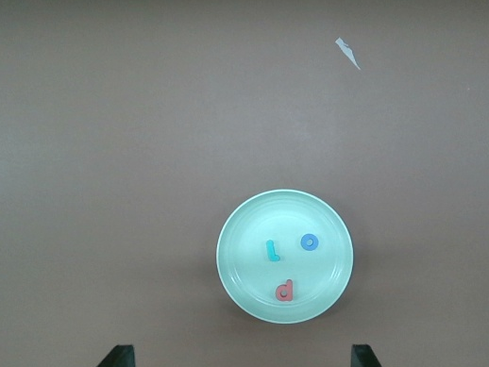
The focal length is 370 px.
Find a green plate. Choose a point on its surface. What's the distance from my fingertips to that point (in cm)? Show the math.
Where the fingertips would meet: pixel (244, 352), depth ~ 16.4 cm
Green plate: pixel (284, 252), depth ~ 54.8 cm
Ahead = object depth - fingertip depth = 54.8 - 16.4 = 38.4 cm
Right of the fingertips ~ 3.6 cm
Down from the fingertips ~ -0.6 cm
Straight-line distance = sqrt(ahead**2 + right**2 + down**2) = sqrt(38.4**2 + 3.6**2 + (-0.6)**2) = 38.6 cm
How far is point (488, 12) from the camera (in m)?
0.517
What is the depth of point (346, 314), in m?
0.557
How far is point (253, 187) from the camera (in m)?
0.549
